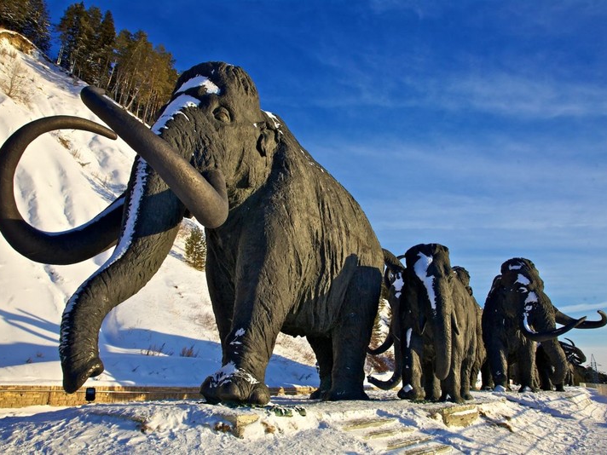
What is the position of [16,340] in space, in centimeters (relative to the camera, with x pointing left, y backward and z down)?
(643, -1208, 253)

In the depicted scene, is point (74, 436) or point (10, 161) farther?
point (10, 161)

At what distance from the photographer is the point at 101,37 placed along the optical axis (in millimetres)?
48308

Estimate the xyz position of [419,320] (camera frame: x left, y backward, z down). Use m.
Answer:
(-1.47, -6.82, 1.18)

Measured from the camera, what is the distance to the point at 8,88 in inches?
1086

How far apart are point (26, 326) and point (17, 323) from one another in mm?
246

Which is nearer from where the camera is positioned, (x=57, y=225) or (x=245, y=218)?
(x=245, y=218)

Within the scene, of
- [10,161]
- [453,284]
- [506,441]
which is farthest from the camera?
[453,284]

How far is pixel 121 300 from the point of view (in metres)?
3.39

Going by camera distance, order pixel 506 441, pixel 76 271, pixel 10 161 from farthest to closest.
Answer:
pixel 76 271 → pixel 506 441 → pixel 10 161

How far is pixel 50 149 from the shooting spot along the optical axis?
2415 centimetres

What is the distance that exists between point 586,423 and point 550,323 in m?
2.90

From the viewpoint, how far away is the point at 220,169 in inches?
169

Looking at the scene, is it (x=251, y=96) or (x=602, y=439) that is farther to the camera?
(x=602, y=439)

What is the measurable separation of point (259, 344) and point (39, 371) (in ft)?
23.3

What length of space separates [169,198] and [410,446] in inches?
103

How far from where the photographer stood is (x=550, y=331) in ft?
35.7

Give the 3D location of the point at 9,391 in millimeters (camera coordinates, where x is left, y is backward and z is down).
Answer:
(4308, -7904, 2407)

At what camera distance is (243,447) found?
291 centimetres

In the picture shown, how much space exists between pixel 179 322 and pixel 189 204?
15127 mm

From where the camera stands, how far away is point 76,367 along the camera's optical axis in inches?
113

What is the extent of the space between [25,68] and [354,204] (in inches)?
1352

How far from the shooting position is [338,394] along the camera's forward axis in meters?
5.36
